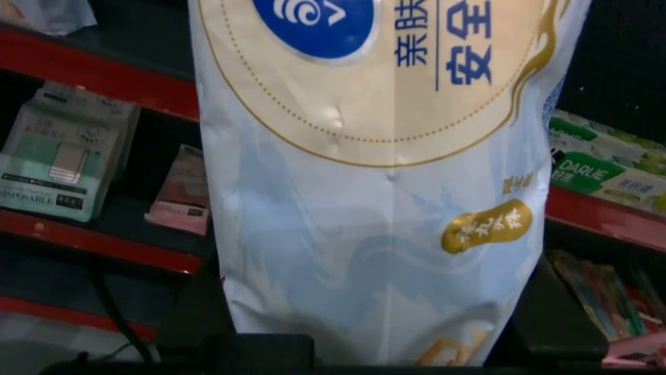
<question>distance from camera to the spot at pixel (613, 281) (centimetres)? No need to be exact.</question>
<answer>91 cm</answer>
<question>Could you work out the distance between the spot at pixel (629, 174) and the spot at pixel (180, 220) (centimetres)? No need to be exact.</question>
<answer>72 cm</answer>
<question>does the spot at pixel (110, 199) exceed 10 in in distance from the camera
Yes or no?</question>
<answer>Yes</answer>
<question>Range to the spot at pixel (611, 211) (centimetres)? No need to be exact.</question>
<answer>44 cm</answer>
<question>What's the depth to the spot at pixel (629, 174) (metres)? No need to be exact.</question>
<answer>0.41 m</answer>
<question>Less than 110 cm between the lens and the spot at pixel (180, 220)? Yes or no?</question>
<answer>Yes</answer>
